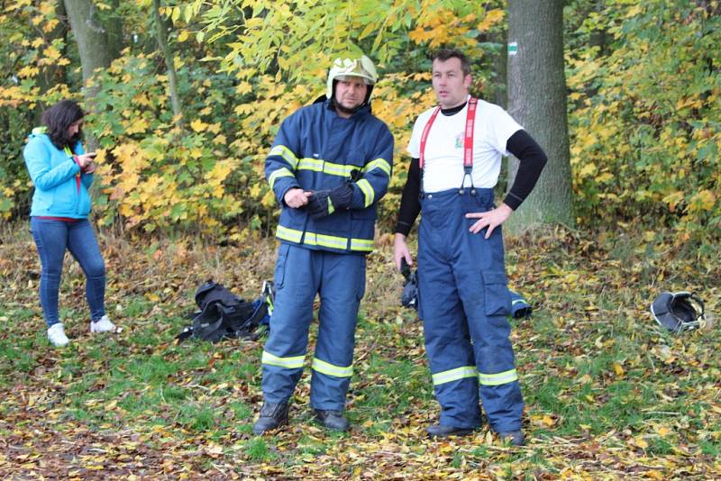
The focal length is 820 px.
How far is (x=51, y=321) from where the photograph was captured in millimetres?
6934

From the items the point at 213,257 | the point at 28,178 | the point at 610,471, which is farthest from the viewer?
the point at 28,178

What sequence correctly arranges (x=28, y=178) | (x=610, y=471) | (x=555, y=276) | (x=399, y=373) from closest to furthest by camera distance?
1. (x=610, y=471)
2. (x=399, y=373)
3. (x=555, y=276)
4. (x=28, y=178)

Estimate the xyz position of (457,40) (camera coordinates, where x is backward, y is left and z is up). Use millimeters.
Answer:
(-8508, -1004, 2068)

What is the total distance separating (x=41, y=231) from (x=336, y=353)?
317cm

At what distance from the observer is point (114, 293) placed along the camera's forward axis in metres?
8.44

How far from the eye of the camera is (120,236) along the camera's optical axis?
32.4ft

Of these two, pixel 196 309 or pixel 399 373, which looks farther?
pixel 196 309

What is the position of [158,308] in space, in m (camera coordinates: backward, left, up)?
(-7.88, 1.94, -0.65)

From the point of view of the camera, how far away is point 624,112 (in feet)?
32.2

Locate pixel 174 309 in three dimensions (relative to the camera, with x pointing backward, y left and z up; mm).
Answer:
(-7852, 1779, -659)

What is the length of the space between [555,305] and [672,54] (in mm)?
3315

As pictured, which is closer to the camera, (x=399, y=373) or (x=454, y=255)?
(x=454, y=255)

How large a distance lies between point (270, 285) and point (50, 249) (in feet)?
6.12

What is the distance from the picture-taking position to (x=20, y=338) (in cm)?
718

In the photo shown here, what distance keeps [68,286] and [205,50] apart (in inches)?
181

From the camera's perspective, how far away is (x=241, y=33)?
1112 centimetres

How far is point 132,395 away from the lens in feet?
18.6

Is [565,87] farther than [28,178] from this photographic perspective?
No

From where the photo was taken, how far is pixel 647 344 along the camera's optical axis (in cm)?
609

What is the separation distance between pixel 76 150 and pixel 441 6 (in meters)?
3.41

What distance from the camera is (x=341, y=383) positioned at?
194 inches

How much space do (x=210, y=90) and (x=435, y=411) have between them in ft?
21.4
